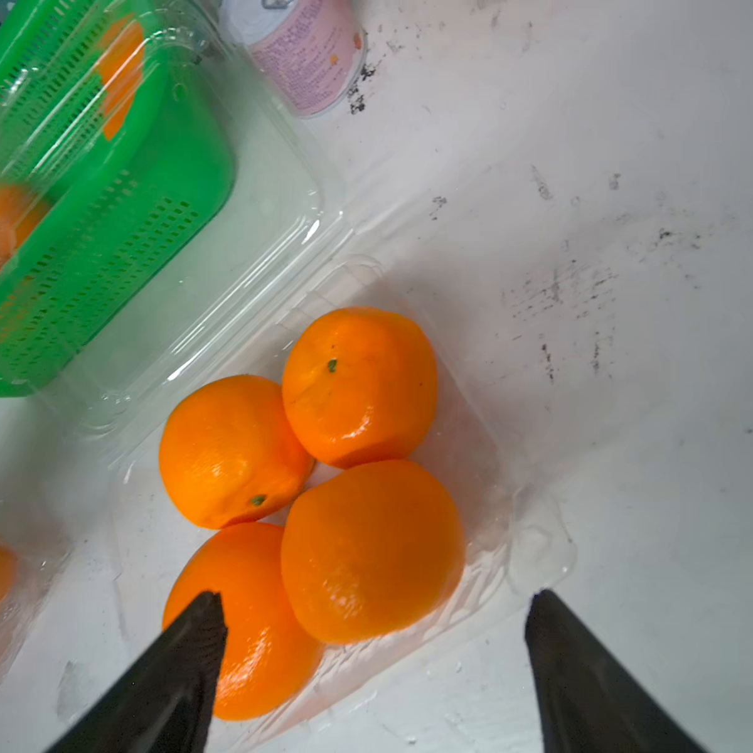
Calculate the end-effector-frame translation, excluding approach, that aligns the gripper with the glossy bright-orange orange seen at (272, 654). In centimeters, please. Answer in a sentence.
You'd go 4.3 centimeters to the left and 8.5 centimeters down.
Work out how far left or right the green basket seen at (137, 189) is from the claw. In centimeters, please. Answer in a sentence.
I'd say 15.8 centimeters to the left.
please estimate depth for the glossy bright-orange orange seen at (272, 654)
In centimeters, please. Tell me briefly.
Estimated at 17.2 centimeters.
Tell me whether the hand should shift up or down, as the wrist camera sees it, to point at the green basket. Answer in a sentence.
Move up in the image.
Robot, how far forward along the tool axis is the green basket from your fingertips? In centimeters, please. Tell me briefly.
23.2 centimeters or so.
